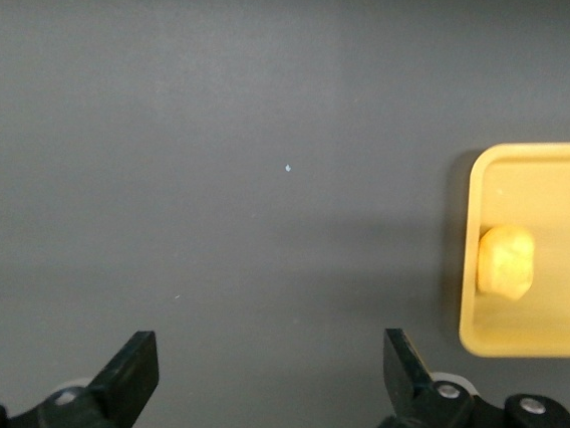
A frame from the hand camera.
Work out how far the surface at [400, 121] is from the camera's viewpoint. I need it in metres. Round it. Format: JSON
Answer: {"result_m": 0.46}
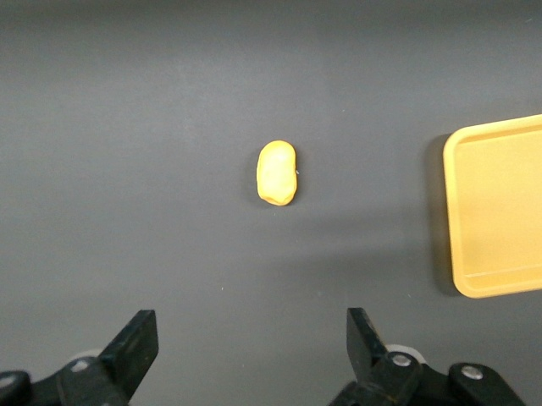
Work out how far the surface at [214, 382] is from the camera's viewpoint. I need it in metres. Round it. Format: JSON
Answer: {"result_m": 0.56}
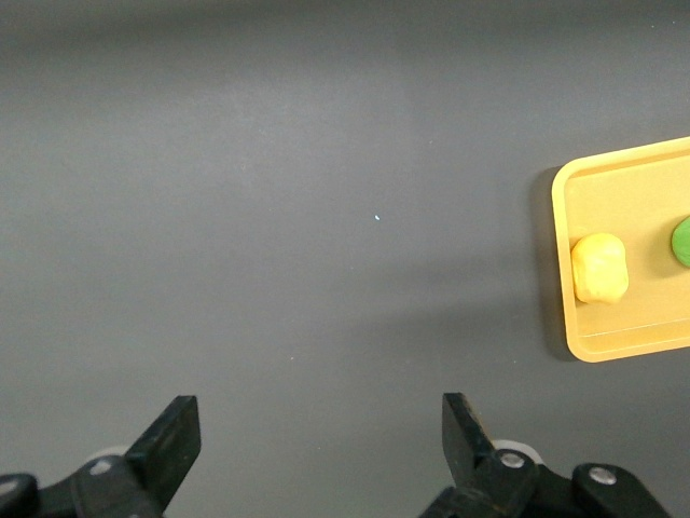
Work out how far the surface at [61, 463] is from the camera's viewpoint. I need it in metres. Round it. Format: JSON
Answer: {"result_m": 0.62}
